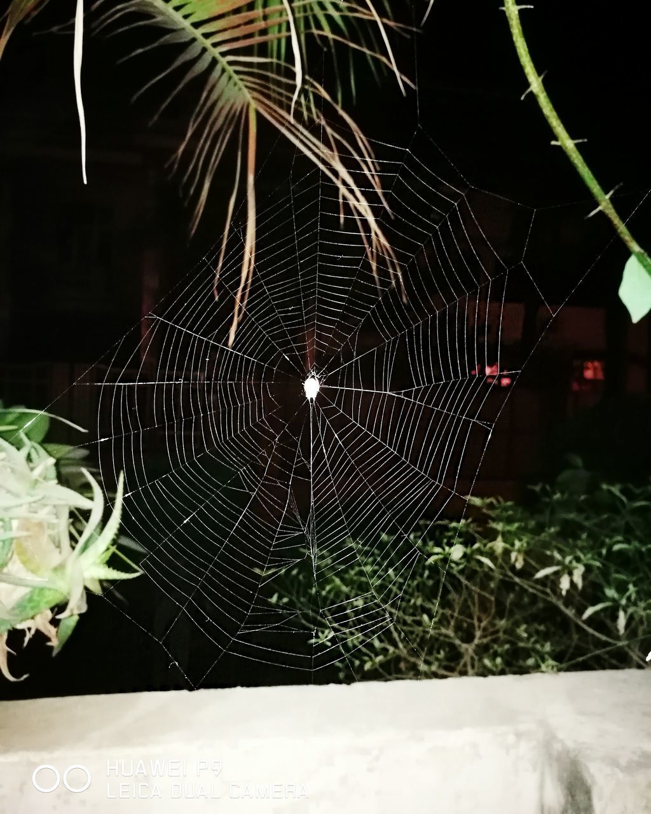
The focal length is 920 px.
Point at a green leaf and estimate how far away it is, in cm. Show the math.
Pixel: (107, 573)
Edge pixels: (84, 572), (139, 575)
Span in pixels = sqrt((139 - 84)^2 + (575 - 572)^2) = 55 px
Physical span ≈ 5.0 cm
Distance from the camera = focal length * physical span / span in pixels = 920 * 5.0 / 55 = 83.6 cm
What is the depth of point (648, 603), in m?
0.922
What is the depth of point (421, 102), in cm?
85.6
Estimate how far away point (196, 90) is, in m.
0.826
